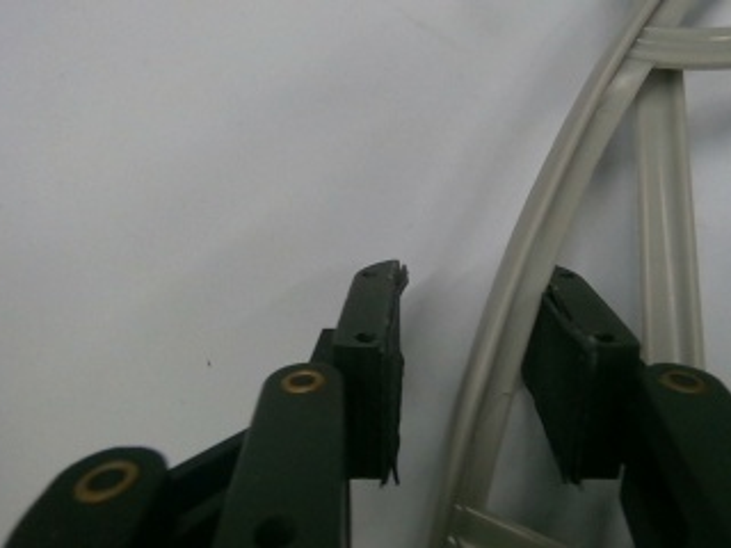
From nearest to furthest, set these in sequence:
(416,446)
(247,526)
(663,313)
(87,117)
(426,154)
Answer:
(247,526) < (663,313) < (416,446) < (426,154) < (87,117)

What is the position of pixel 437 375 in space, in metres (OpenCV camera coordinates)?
(0.016, 0.023, 0.110)

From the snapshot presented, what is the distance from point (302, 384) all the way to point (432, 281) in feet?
0.178

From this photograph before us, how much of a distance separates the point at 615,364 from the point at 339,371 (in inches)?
1.55

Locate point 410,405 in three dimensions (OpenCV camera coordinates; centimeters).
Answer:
(1.0, 2.9, 10.9)

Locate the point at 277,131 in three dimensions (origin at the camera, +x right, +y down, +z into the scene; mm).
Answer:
(-24, -40, 142)

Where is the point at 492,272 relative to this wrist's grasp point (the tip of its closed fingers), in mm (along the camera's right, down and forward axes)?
(10, -8, 3)

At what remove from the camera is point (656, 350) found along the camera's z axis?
0.267ft

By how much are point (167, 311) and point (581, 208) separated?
0.102m

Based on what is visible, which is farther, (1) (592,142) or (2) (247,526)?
(1) (592,142)

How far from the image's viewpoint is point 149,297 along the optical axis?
13.2 cm

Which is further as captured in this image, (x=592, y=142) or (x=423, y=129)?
(x=423, y=129)

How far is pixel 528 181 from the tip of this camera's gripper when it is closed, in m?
0.038

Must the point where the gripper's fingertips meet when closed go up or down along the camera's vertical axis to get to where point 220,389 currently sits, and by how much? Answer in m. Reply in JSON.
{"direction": "down", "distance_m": 0.020}

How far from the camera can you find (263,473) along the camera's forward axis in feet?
0.180

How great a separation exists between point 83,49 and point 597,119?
0.530ft

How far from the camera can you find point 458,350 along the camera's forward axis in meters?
0.111

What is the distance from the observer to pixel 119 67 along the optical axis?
0.163m

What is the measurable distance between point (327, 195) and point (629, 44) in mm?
77

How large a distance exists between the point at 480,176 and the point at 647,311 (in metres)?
0.055

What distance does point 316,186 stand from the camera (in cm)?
13.3

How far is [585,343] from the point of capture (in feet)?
0.224

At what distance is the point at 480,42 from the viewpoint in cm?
13.8

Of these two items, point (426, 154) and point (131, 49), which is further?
point (131, 49)

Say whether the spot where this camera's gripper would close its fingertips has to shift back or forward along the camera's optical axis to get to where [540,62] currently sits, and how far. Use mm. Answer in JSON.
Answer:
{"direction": "forward", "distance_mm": 20}

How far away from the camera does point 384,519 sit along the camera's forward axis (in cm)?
10.0

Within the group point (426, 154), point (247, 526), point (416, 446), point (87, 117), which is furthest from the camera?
point (87, 117)
